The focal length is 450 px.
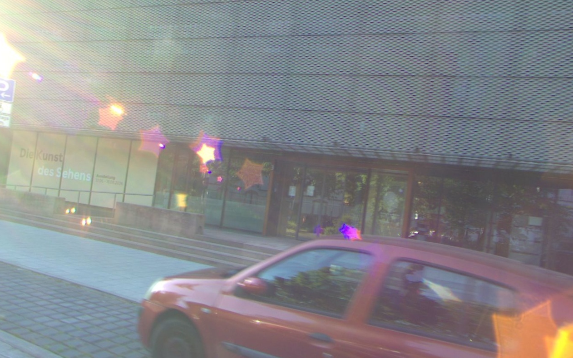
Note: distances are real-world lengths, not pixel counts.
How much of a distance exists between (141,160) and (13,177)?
6527 mm

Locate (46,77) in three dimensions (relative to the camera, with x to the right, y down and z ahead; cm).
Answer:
(-936, -379, 1708)

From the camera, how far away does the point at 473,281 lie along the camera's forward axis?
9.02ft

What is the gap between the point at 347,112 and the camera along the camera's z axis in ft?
42.9

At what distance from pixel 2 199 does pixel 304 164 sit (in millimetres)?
10287

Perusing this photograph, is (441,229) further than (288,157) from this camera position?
No

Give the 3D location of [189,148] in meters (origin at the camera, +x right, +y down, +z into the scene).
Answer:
(-3.41, -1.03, 15.53)

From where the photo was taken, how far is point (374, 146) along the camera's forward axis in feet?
41.7

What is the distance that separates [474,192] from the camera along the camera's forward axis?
2220cm

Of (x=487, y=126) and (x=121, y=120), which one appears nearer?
(x=487, y=126)

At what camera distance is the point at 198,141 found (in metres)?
13.7

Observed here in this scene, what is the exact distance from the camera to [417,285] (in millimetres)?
3526

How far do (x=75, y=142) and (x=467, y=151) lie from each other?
14.0 metres

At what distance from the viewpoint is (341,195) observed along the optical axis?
24.2m

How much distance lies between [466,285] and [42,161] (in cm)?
1859

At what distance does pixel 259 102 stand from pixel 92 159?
7385mm

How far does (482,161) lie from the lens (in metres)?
10.9

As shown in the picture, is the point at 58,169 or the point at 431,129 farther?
the point at 58,169

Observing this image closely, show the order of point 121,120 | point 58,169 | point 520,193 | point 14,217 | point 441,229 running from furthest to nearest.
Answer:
point 520,193 > point 58,169 > point 121,120 > point 14,217 > point 441,229

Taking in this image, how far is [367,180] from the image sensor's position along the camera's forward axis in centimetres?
1343

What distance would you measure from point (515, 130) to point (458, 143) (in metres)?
1.31

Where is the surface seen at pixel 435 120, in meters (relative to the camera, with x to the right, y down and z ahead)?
(3.95, -1.50, 12.31)

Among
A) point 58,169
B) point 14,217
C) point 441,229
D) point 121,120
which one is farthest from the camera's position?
point 58,169
